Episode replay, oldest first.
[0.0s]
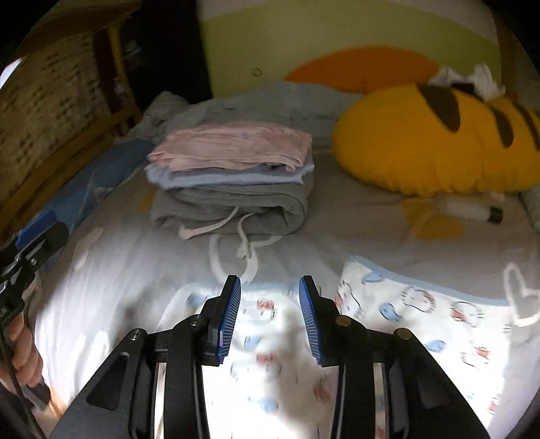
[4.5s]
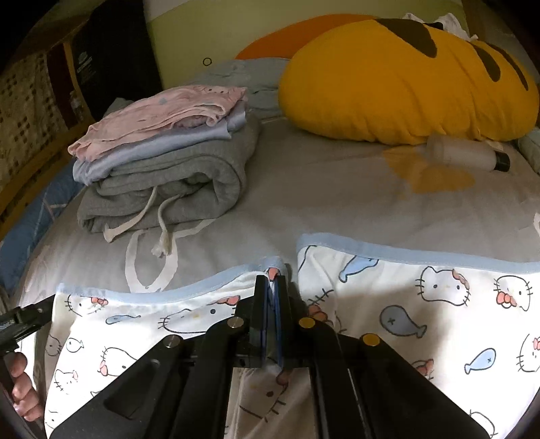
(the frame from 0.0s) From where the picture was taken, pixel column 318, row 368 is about 16 centimetres away.
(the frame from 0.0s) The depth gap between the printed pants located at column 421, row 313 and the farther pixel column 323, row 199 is 18 centimetres.
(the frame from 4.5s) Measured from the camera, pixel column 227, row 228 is 19 centimetres away.
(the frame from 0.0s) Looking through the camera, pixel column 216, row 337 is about 7 centimetres away.
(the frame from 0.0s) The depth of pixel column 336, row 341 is 7 centimetres.
